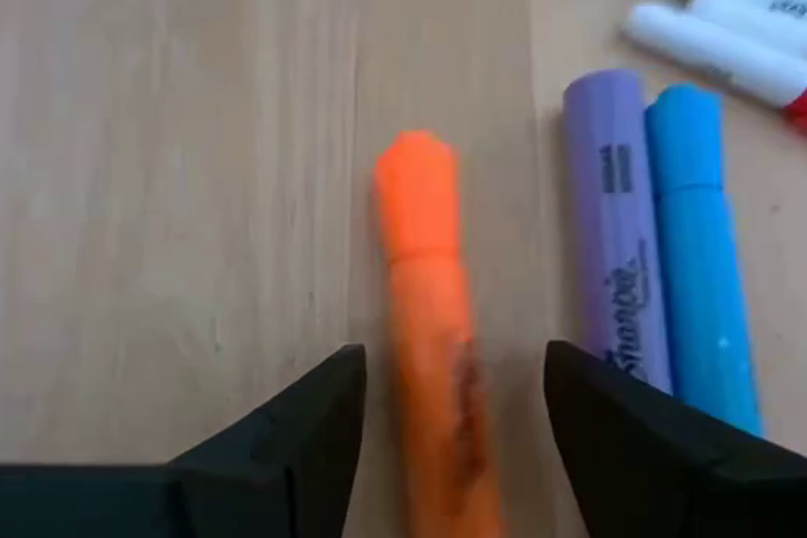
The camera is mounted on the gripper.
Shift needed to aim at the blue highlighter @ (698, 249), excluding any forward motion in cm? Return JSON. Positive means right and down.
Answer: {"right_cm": 5.3, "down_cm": -2.3}
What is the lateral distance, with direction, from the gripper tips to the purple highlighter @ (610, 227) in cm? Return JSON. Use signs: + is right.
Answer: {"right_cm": 3.3}
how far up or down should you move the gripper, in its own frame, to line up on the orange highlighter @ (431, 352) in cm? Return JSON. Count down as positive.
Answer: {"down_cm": -0.7}
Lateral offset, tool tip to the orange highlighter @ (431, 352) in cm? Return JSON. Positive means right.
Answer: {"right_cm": -0.5}
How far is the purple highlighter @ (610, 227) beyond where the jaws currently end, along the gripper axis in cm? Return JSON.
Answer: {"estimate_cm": 0.8}
